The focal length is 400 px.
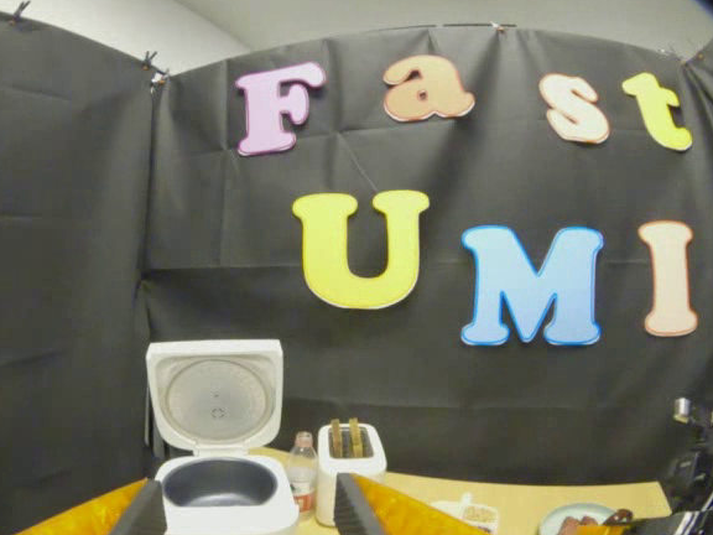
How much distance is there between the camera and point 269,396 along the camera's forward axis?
2.326 feet

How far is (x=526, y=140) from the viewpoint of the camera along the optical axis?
91.8cm

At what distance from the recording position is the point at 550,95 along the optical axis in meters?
0.90

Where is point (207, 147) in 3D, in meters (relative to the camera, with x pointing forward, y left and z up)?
(1.176, 0.462, 0.456)

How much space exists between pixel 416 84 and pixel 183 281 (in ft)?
3.20

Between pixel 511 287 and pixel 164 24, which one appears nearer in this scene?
pixel 511 287

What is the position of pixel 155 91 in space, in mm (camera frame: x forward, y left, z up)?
(1252, 715, 808)

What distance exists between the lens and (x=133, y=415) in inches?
39.89

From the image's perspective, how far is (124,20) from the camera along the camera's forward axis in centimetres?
153.0

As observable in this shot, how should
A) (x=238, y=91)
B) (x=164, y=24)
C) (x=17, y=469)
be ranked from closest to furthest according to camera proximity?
(x=17, y=469) → (x=238, y=91) → (x=164, y=24)

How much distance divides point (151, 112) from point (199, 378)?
1168mm

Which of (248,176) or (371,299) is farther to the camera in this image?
(248,176)

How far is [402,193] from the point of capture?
0.99 metres

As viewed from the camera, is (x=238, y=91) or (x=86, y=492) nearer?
(x=86, y=492)

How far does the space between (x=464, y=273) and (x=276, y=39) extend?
2.82 m

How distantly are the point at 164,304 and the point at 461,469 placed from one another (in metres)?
1.06

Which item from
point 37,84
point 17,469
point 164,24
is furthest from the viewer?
point 164,24

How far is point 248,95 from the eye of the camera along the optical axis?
115.6 centimetres

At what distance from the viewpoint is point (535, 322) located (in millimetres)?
880

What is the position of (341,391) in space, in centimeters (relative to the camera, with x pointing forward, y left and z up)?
(99.8, 3.1, -37.0)

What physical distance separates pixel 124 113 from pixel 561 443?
5.635 feet

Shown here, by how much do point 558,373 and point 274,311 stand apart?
773 millimetres

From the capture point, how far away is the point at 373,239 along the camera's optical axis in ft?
3.31
